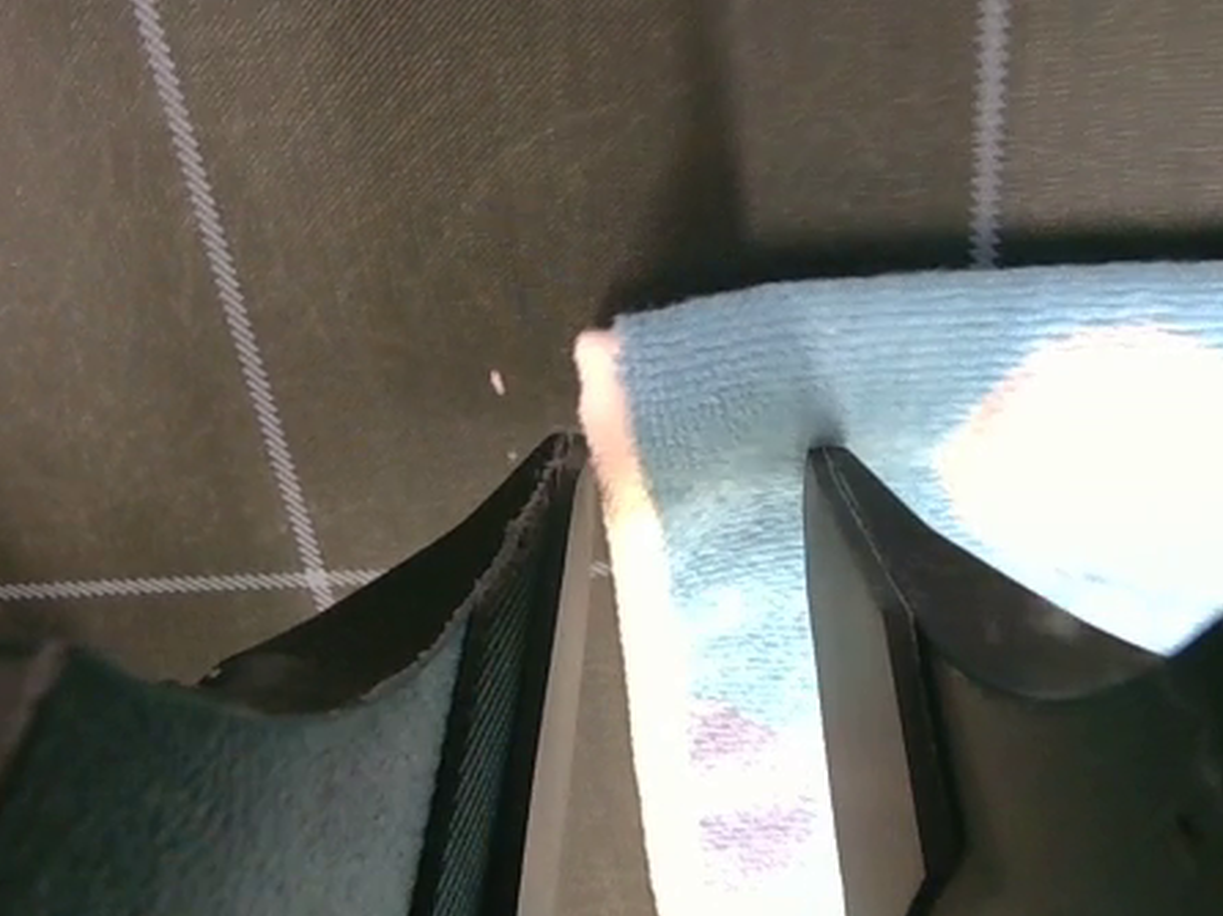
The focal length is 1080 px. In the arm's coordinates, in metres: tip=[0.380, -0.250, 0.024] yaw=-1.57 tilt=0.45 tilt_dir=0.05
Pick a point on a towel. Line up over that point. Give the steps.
Towel: pixel (1172, 442)
Going straight down, the gripper lands at: (697, 452)
Offset right in the image ~ 0.067 m
Offset up in the image ~ 0.002 m
Image right, in the arm's axes = (cos(yaw), sin(yaw)) = (cos(-1.57), sin(-1.57)) = (0.001, -1.000)
Image up, in the arm's axes = (-sin(yaw), cos(yaw)) = (1.000, 0.001)
Move = offset right * image right + offset up * image up = 0.067 * (0.001, -1.000) + 0.002 * (1.000, 0.001) = (0.002, -0.067) m
New position = tip + move = (0.380, -0.250) + (0.002, -0.067) = (0.382, -0.317) m
Length of the move = sqrt(0.002**2 + (-0.067)**2) = 0.067 m
Lined up to begin with (within 0.02 m)? 0.067 >= 0.02, so no
